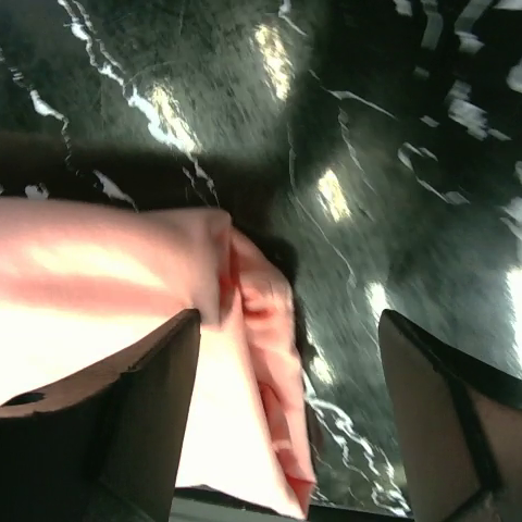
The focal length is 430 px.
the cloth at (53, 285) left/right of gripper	Left.
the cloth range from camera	14.6 centimetres.
